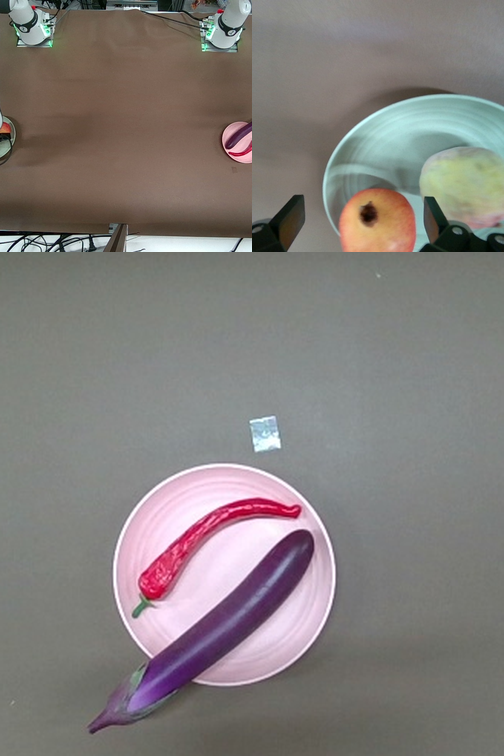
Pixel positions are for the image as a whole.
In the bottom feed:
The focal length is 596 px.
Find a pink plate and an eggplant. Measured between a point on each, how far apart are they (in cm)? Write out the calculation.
Pink plate: pixel (314, 621), depth ≈ 52.9 cm
Eggplant: pixel (222, 626), depth ≈ 48.8 cm
Difference in the image plane ≈ 7.9 cm
Depth difference = 52.9 - 48.8 = 4.1 cm
Distance = √(difference in the image plane² + depth difference²) = √(7.9² + 4.1²) = 8.9 cm
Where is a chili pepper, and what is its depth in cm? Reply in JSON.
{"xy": [195, 534], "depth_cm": 52.2}
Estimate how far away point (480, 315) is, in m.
0.526
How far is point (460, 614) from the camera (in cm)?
54.5
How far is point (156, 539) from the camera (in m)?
0.537
